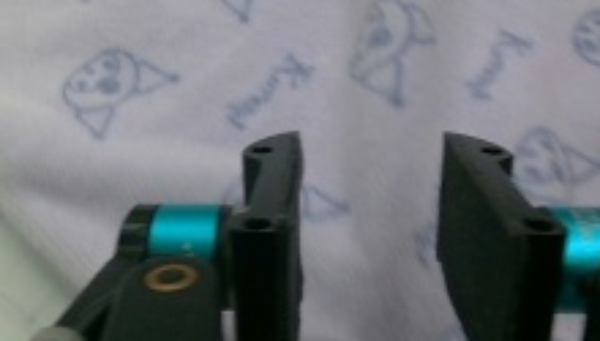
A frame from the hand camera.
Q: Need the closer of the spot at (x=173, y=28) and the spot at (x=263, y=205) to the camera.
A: Of the spot at (x=173, y=28) and the spot at (x=263, y=205), the camera is closer to the spot at (x=263, y=205).
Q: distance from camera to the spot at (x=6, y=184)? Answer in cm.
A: Relative to the camera, the spot at (x=6, y=184) sits at a depth of 14.6 centimeters.
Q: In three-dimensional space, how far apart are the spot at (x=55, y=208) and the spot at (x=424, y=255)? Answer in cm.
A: The direct distance between the spot at (x=55, y=208) and the spot at (x=424, y=255) works out to 8.8 centimeters.
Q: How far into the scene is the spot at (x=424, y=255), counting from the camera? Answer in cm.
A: From where the picture was taken, the spot at (x=424, y=255) is about 13.8 centimeters away.
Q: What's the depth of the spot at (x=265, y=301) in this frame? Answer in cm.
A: The camera is separated from the spot at (x=265, y=301) by 7.9 centimeters.
